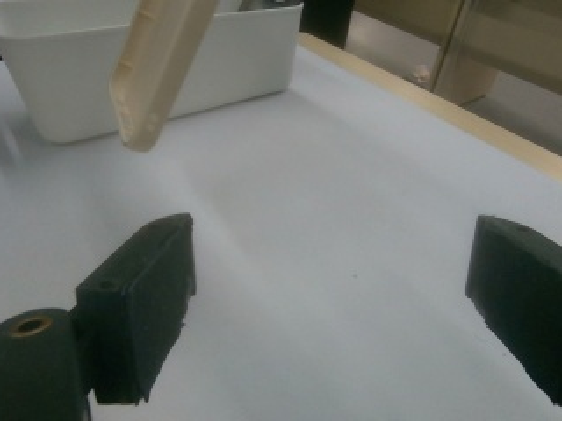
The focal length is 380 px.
Who is nearer to the camera, the surface at (264,328) or the white bin at (100,60)?
(A) the white bin at (100,60) (B) the surface at (264,328)
B

camera to the surface at (188,120) distance pls
(A) 38.4 centimetres (B) 18.3 centimetres (C) 8.7 centimetres (D) 4.1 centimetres
A

What's the distance from my viewpoint to the surface at (313,328)?
(A) 14.6 centimetres (B) 22.2 centimetres
B

